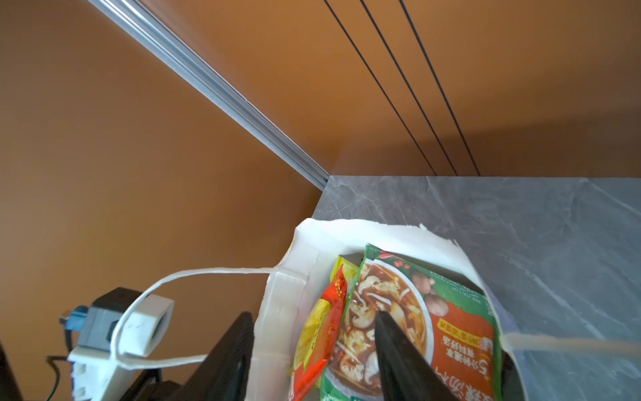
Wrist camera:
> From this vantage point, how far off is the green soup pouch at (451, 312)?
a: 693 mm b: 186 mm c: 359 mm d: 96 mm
b
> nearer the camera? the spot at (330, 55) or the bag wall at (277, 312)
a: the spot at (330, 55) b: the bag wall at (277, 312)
b
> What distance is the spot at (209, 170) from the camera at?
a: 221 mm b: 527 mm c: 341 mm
b
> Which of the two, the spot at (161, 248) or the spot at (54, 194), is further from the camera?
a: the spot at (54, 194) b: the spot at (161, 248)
b
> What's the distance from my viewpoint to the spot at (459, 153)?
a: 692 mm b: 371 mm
b
